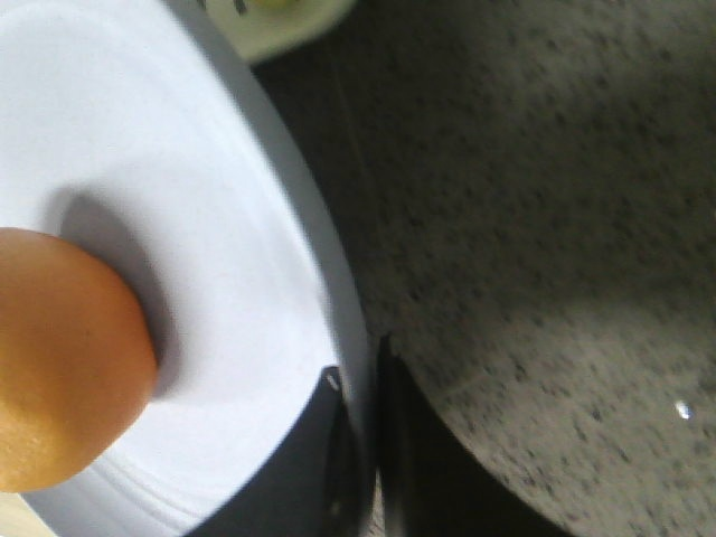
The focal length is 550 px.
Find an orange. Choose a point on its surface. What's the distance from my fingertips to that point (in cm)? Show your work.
Where the fingertips would meet: pixel (368, 406), depth ~ 11.7 cm
Orange: pixel (78, 364), depth ~ 14.0 cm
Forward = object depth - fingertip depth = 14.0 - 11.7 = 2.3 cm
Right of the fingertips ~ -7.3 cm
Down from the fingertips ~ -0.4 cm
Distance = sqrt(forward**2 + right**2 + down**2) = sqrt(2.3**2 + (-7.3)**2 + (-0.4)**2) = 7.7 cm
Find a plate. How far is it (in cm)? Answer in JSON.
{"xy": [148, 151], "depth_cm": 14.0}
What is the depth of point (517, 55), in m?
0.145
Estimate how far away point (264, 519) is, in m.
0.064
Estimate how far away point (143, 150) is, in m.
0.140
